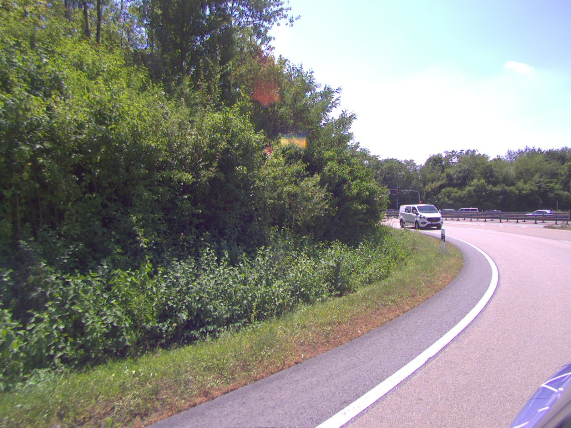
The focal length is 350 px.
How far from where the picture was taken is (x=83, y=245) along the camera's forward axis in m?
5.57

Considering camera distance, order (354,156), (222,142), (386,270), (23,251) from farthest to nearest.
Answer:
(354,156) > (386,270) > (222,142) > (23,251)

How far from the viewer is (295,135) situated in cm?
1213

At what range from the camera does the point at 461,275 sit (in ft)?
30.0

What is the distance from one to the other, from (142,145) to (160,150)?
0.49 m

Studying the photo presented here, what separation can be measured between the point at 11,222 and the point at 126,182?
1.94 meters

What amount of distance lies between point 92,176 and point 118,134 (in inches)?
35.4

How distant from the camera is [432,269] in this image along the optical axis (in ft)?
32.6

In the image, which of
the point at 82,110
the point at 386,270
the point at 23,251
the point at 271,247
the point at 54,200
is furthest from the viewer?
the point at 386,270

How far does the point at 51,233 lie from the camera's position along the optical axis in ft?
17.4

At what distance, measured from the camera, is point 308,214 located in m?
9.99

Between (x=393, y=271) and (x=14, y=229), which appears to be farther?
(x=393, y=271)

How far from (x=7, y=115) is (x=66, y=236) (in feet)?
6.42

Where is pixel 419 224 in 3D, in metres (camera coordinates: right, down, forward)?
(10.82, 0.80, 29.30)

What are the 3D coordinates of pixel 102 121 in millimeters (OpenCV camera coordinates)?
(-3134, -1522, 5915)

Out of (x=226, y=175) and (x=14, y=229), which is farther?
(x=226, y=175)

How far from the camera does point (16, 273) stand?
445 centimetres

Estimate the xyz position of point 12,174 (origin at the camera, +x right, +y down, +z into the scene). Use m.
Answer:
(-4.22, -0.58, 5.28)

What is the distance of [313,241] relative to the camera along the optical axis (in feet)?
34.1

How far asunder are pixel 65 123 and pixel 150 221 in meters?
2.05

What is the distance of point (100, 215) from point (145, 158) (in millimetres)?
1299

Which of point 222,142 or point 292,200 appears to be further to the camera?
point 292,200

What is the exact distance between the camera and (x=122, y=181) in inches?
269
